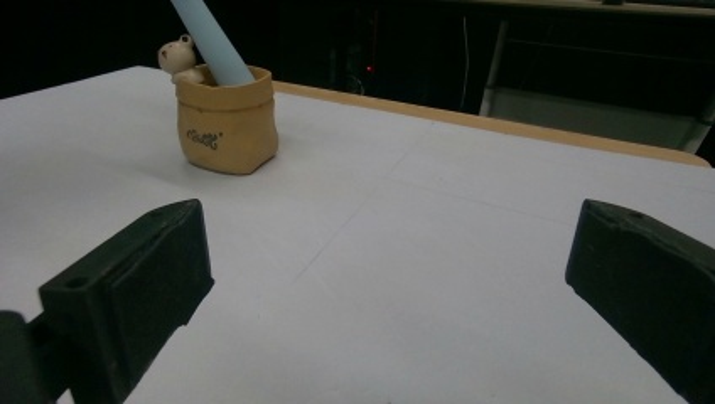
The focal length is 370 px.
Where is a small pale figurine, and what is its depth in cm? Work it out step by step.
Position in the image: (177, 58)
Opposite edges: (163, 66), (194, 58)
Span in the image = √((194 - 163)² + (66 - 58)²) = 32 px
Physical span ≈ 2.3 cm
Depth = focal length · physical span / span in the image = 370 · 2.3 / 32 = 26.6 cm
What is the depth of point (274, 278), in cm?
21.3
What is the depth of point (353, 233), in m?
0.250
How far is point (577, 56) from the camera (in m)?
1.396
